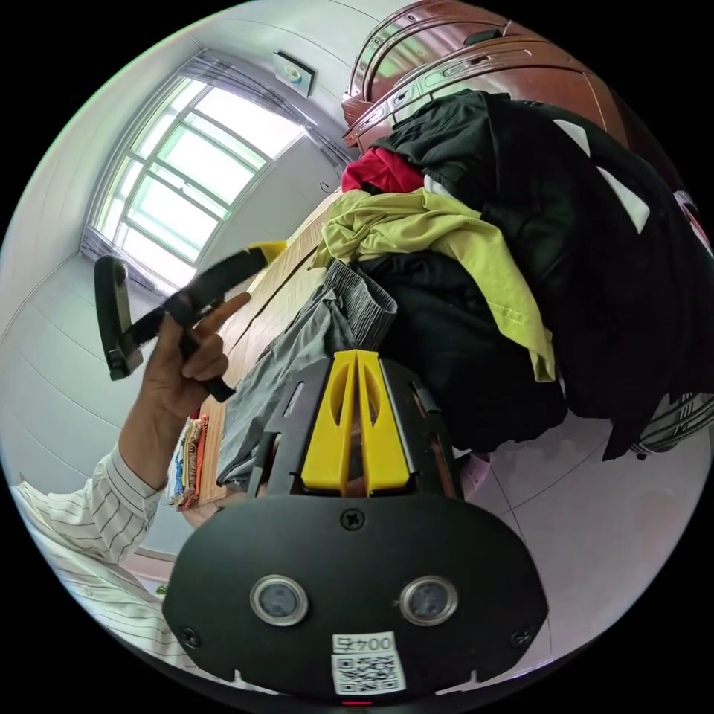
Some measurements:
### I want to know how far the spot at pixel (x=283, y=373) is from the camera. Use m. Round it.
0.40 m.

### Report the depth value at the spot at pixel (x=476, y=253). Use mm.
179 mm.

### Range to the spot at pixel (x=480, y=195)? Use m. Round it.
0.16 m.

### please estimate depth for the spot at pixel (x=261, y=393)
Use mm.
473 mm.

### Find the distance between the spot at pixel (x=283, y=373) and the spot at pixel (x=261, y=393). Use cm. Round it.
13 cm.

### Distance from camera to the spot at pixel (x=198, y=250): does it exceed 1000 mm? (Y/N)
Y.

